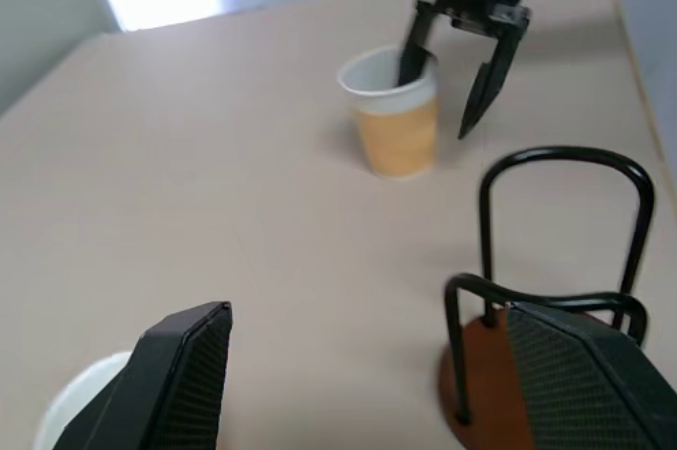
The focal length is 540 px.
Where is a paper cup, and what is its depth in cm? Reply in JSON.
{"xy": [397, 117], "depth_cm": 38.1}
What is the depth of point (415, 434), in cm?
28.5
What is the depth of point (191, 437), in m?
0.077
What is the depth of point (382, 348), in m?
0.326
